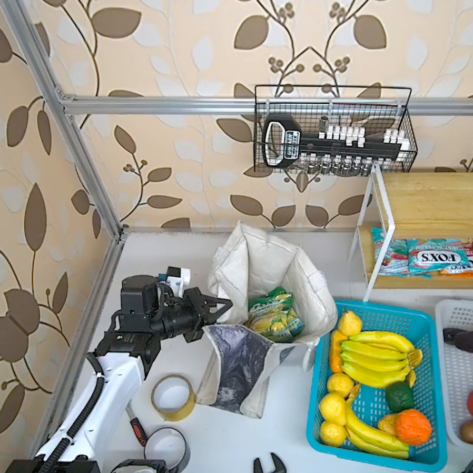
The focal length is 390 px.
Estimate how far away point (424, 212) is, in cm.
80.7
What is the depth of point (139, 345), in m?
0.59
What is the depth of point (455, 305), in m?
0.94
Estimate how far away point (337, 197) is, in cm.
117.0
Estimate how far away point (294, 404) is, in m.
0.88
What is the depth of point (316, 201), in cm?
118.4
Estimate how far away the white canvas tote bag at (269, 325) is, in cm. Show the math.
Real size ≈ 40.2 cm
Edge pixels: (260, 414), (278, 236)
Size in the image = √((278 - 260)² + (414 - 236)²) = 179 px
Depth = focal length × real size / size in the image = 390 × 40.2 / 179 = 87.6 cm
